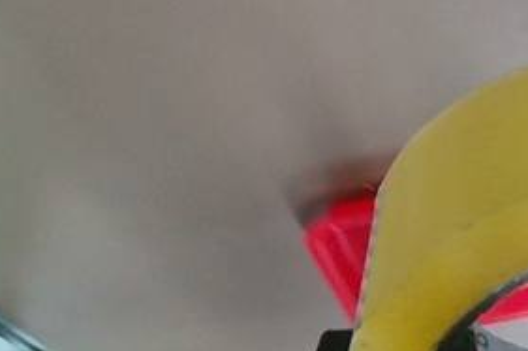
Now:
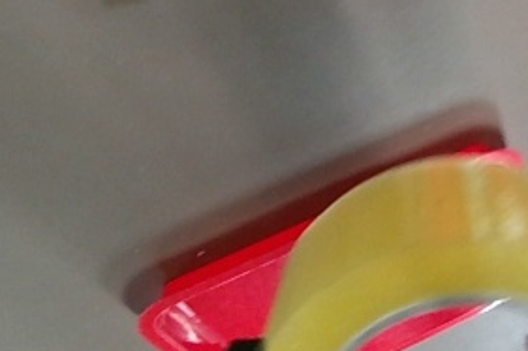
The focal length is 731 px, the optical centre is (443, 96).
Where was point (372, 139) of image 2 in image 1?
out of view
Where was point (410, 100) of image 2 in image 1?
out of view
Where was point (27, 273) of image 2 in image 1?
[231, 168]
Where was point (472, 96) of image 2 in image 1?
out of view
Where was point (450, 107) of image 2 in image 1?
out of view
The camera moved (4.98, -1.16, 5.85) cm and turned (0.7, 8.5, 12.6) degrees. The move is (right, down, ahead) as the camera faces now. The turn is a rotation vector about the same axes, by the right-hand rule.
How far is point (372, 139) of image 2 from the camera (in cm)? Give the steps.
In image 1: out of view, so can't triangulate
Depth ≈ 54.9 cm
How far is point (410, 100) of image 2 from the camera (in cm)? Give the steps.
In image 1: out of view, so can't triangulate
Depth ≈ 53.6 cm
